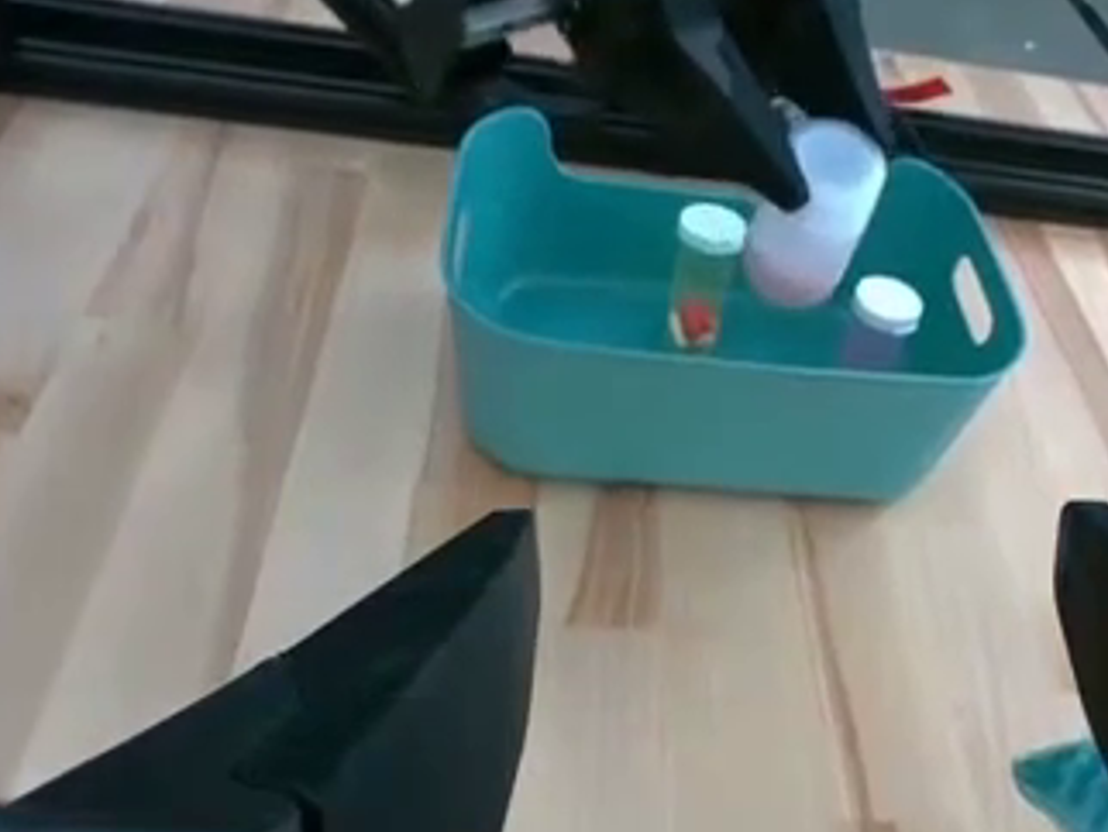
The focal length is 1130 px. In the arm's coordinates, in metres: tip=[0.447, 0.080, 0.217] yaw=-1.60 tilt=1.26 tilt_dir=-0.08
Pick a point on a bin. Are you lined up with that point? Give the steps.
Bin: pixel (707, 417)
Where the gripper would land if it went straight down: below the image
Gap right in the image ≈ 0.014 m
Gap up in the image ≈ 0.211 m
Image right, in the arm's axes = (cos(yaw), sin(yaw)) = (cos(-1.60), sin(-1.60)) = (-0.029, -1.000)
Image up, in the arm's axes = (-sin(yaw), cos(yaw)) = (1.000, -0.029)
Move = gap right × image right + gap up × image up = 0.014 × (-0.029, -1.000) + 0.211 × (1.000, -0.029) = (0.211, -0.020) m
Goal = tip + move = (0.447, 0.080) + (0.211, -0.020) = (0.658, 0.060) m
Length of the move = √(0.211² + (-0.020)²) = 0.212 m
Lined up (within 0.02 m)? 0.212 ≥ 0.02, so no
